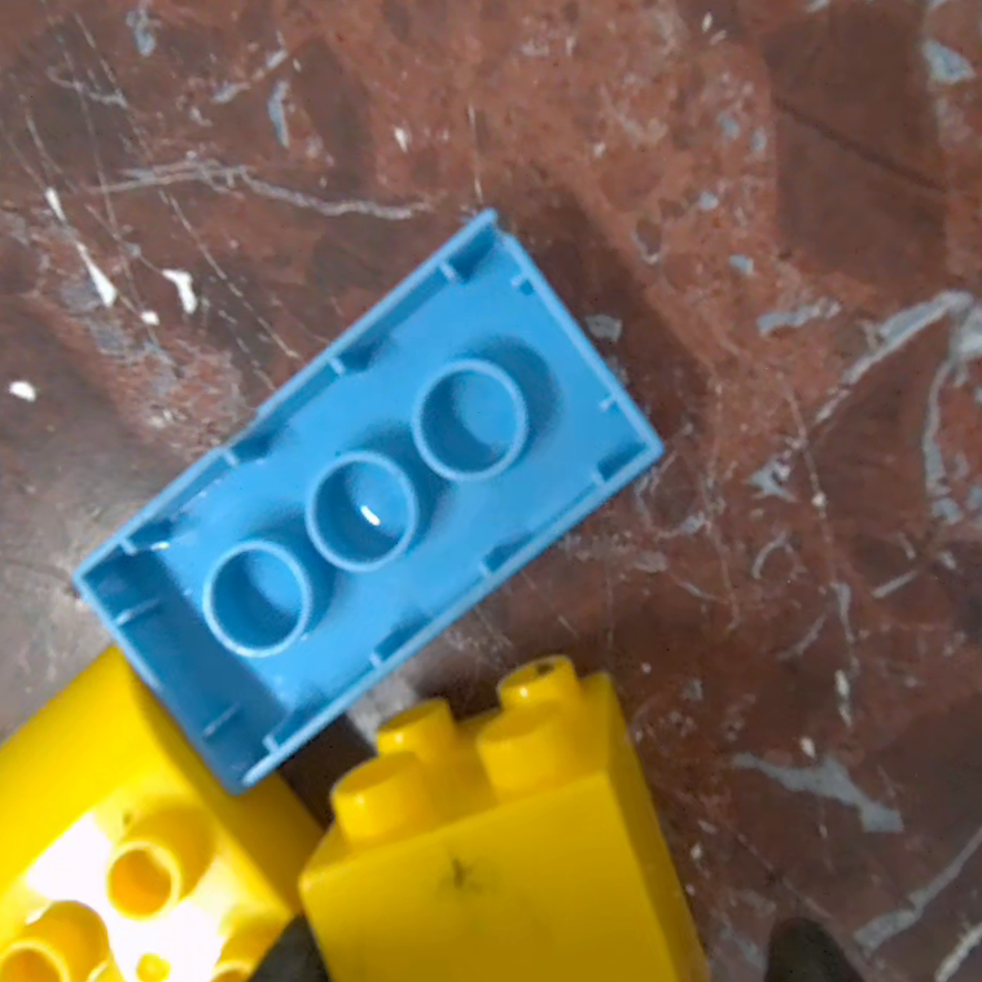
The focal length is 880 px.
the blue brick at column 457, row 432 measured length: 6.4cm
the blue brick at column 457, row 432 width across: 3.2cm
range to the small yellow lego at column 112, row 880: 9.9cm
